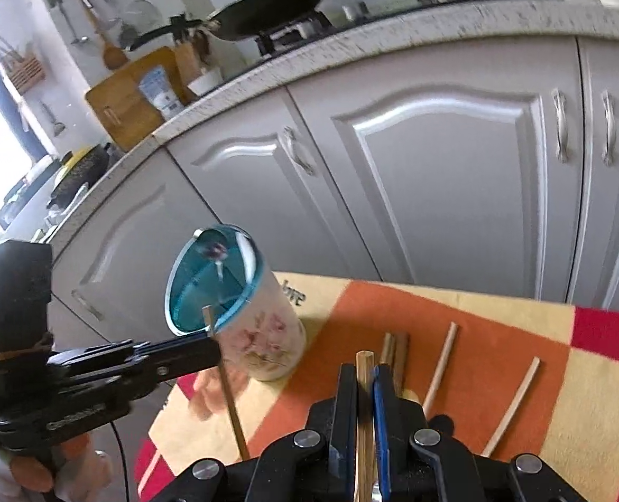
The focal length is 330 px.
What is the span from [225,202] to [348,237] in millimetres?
356

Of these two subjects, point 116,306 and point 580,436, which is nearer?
point 580,436

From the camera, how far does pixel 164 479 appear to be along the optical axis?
0.305 m

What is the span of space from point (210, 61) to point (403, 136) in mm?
843

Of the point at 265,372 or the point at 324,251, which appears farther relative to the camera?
the point at 324,251

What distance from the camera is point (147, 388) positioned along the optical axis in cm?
15.1

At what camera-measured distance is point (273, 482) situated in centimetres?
5.7

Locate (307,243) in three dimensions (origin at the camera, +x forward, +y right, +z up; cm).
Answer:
(82.4, -0.6, 1.9)

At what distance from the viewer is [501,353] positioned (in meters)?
0.241

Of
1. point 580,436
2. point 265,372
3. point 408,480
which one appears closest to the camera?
point 408,480

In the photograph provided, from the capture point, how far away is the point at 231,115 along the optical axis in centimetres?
60.1

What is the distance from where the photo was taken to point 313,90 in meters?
0.485

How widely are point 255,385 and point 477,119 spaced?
452mm

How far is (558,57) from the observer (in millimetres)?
254

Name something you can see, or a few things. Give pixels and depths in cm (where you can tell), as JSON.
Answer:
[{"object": "table", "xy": [319, 357], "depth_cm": 33.8}, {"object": "pan", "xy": [270, 7]}]

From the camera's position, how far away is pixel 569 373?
0.192 metres

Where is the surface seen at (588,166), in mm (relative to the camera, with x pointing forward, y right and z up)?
(325, 382, 139)

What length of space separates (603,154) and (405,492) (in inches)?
19.09
